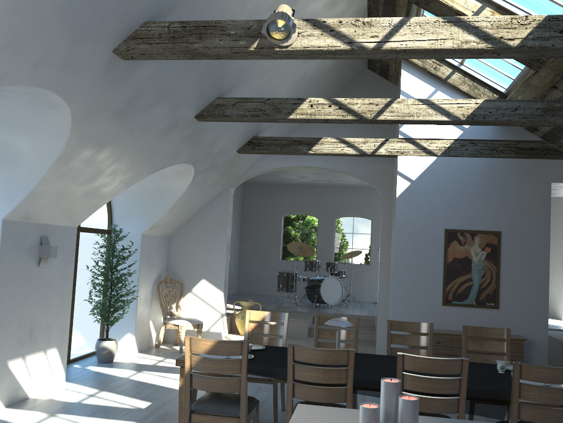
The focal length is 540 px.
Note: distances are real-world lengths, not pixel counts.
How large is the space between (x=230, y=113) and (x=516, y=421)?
13.4 ft

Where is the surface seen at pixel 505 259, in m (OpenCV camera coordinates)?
(3.02, 0.65, 7.32)

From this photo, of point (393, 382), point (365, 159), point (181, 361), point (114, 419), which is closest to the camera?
point (393, 382)

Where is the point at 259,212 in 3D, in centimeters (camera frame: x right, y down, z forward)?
(-59, 3, 1449)

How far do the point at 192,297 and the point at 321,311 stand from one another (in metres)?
2.91

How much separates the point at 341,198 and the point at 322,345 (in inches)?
346

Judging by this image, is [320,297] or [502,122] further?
[320,297]

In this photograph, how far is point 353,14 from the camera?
22.2 feet

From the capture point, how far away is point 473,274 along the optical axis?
736 cm

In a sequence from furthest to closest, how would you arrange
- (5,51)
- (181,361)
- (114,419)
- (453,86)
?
(453,86)
(114,419)
(181,361)
(5,51)

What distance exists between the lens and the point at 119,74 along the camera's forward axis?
14.7 feet

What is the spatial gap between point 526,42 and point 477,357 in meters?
3.13

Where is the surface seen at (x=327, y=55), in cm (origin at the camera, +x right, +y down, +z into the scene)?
(34, -114, 400)

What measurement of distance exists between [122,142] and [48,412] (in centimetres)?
270

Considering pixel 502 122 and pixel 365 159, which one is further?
pixel 365 159

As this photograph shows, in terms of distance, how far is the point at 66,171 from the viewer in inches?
205

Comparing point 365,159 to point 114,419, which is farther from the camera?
point 365,159

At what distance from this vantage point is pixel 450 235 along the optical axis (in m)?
7.46

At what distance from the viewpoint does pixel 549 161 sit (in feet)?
24.1

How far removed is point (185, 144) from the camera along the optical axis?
21.6 feet

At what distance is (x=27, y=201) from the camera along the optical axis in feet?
16.9

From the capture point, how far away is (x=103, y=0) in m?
3.66

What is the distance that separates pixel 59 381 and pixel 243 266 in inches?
332
